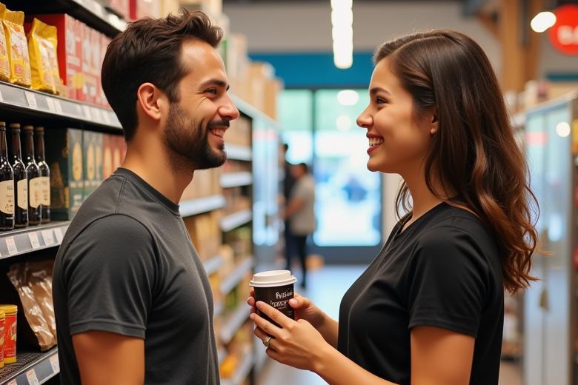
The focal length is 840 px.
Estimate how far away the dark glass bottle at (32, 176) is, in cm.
268.9
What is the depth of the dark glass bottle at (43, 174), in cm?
279.3
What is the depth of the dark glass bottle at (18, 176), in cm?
259.2
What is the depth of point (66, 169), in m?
2.86
